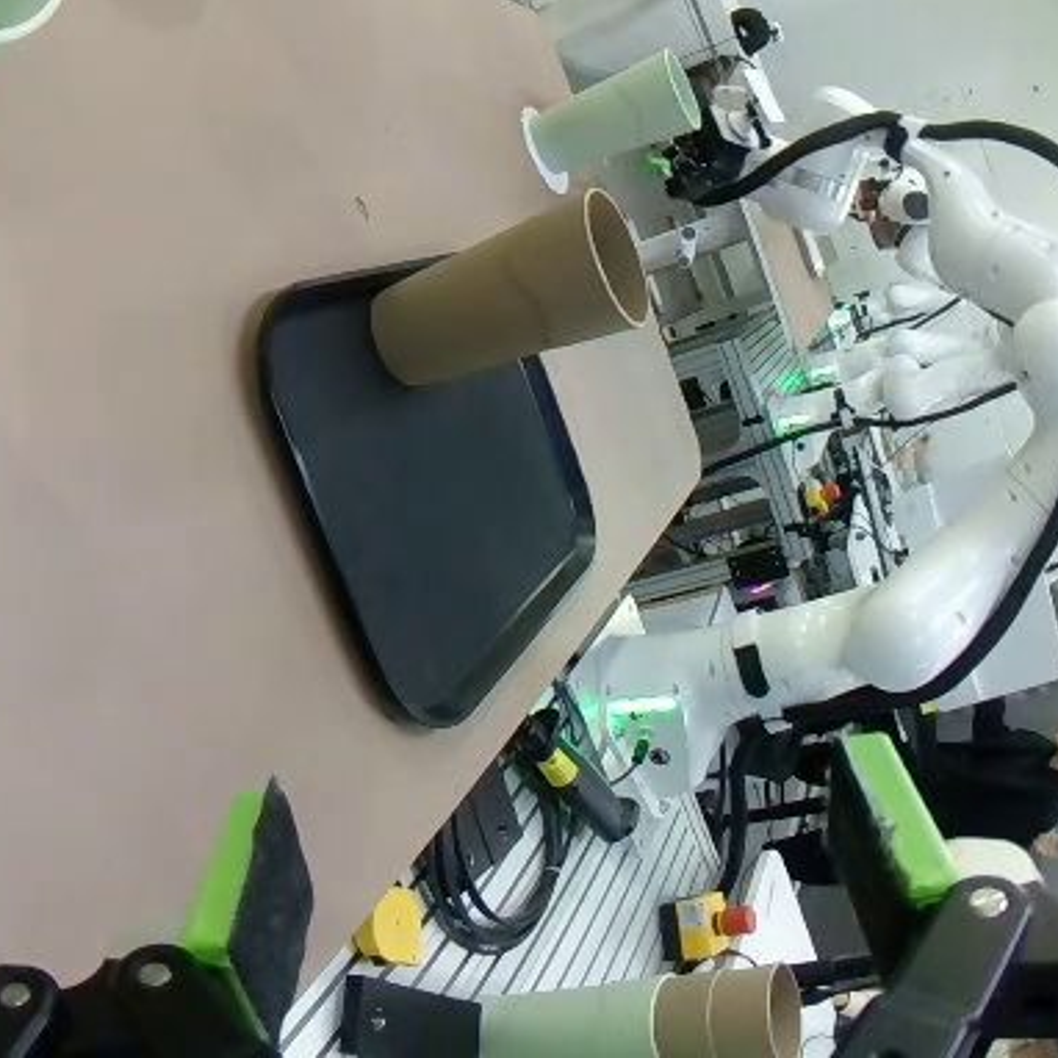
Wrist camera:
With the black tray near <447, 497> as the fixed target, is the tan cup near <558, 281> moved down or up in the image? down
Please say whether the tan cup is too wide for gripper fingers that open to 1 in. Yes
